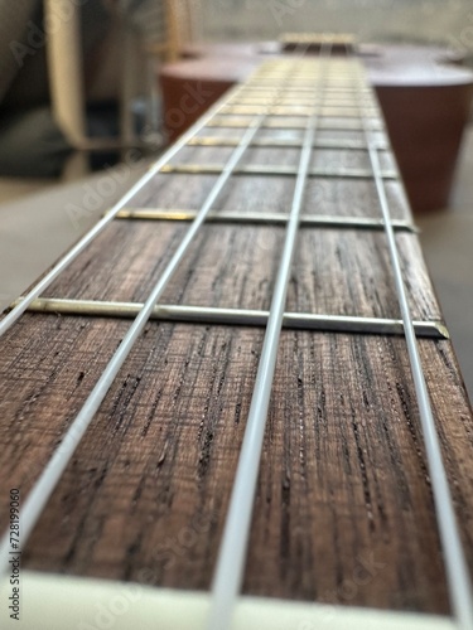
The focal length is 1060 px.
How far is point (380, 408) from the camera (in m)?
0.077
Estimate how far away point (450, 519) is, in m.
0.066
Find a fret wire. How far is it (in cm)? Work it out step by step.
Position in the image: (236, 316)
Edges: (32, 305), (448, 335)
Size in pixels = sqrt((448 - 32)**2 + (335 - 305)**2) = 417 px
Actual size ~ 3.5 cm
Depth = focal length * actual size / size in pixels = 1060 * 3.5 / 417 = 8.9 cm
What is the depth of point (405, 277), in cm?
9.7
